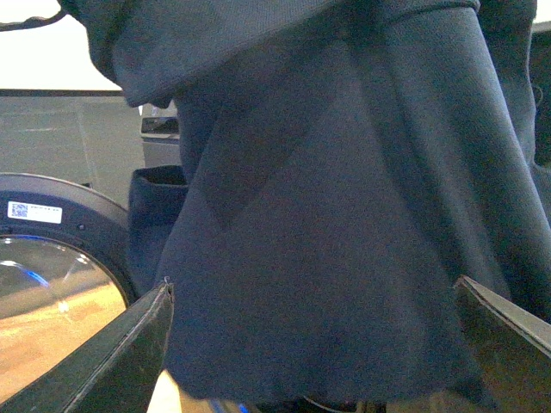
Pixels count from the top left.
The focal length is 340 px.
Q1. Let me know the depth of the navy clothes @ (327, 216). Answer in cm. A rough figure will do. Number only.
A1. 16

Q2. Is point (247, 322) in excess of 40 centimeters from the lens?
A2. no

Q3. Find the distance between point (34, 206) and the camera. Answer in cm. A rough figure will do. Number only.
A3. 51

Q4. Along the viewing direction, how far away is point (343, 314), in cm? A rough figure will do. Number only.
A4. 16

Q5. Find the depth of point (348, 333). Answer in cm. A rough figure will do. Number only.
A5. 16

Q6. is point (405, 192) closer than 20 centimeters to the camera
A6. yes

